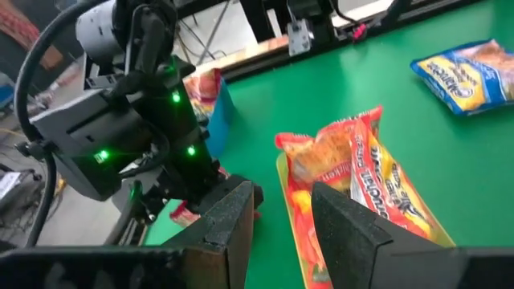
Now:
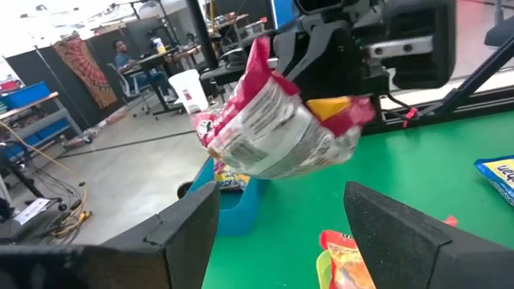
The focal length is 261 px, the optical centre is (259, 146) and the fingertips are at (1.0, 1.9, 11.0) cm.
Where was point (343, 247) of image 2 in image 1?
[295, 144]
